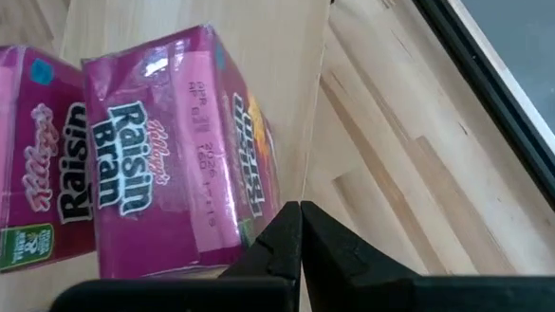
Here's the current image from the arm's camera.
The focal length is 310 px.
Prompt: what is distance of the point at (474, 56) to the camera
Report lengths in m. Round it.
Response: 0.33

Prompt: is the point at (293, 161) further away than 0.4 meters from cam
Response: no

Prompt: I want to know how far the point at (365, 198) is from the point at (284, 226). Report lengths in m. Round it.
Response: 0.28

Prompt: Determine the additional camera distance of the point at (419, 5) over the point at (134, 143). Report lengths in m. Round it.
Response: 0.27

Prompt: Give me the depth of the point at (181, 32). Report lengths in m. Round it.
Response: 0.09

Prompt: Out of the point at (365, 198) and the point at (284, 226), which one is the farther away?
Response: point at (365, 198)

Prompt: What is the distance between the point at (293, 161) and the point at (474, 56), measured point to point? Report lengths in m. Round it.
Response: 0.26

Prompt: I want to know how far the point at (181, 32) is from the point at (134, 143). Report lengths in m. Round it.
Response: 0.04

